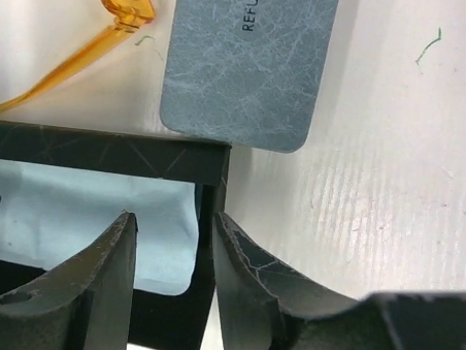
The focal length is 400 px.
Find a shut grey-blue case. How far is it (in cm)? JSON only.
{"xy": [257, 29], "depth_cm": 16.4}
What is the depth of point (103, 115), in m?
0.223
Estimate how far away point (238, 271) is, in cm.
9.1
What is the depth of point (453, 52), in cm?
17.6
